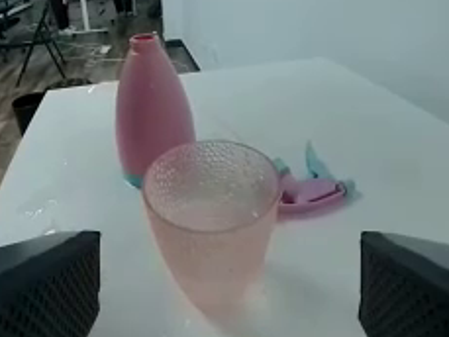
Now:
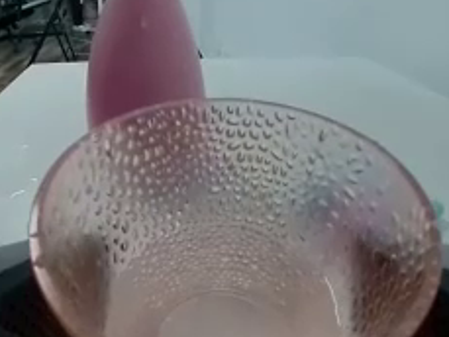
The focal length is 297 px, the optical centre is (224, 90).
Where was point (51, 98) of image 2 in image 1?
[69, 126]
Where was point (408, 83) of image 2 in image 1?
[361, 81]
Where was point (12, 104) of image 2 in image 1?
[45, 130]
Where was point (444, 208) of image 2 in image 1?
[360, 184]
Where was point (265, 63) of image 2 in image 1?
[241, 73]
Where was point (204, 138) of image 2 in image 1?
[194, 159]
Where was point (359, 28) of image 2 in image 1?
[325, 29]
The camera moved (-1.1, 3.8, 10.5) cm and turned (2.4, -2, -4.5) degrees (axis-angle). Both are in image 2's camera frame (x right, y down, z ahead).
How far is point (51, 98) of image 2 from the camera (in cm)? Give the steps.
Same point in image 1: (69, 126)
Lens distortion: too large to triangulate
Estimated depth ≈ 31.4 cm
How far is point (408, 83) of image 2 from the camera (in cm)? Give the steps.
Same point in image 1: (361, 81)
Lens distortion: too large to triangulate
Estimated depth ≈ 43.7 cm
